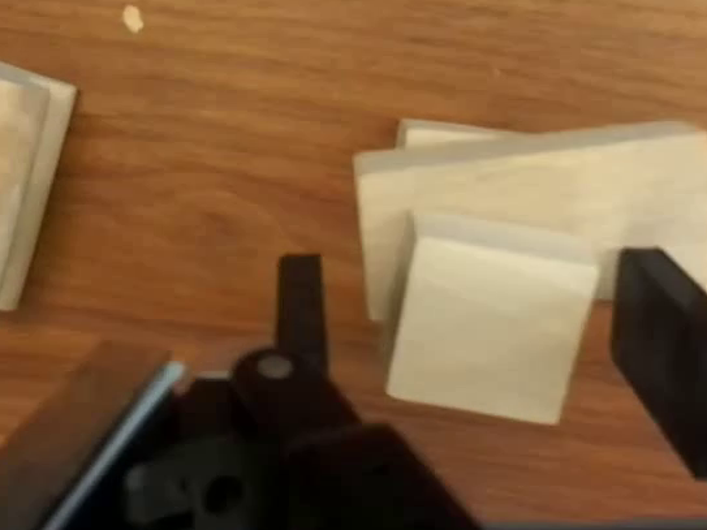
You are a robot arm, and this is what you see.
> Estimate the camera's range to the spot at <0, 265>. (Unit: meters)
Its depth is about 0.191 meters.
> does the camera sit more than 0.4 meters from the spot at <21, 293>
No
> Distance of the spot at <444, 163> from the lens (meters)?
Somewhere near 0.186 meters.
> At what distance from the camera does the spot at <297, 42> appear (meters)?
0.221 meters.
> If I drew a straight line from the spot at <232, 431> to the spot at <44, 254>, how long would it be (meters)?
That's roughly 0.119 meters.
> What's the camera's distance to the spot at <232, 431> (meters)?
Estimated at 0.119 meters.
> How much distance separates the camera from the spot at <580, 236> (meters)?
Depth: 0.187 meters.
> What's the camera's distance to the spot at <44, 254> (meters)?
Depth: 0.221 meters.
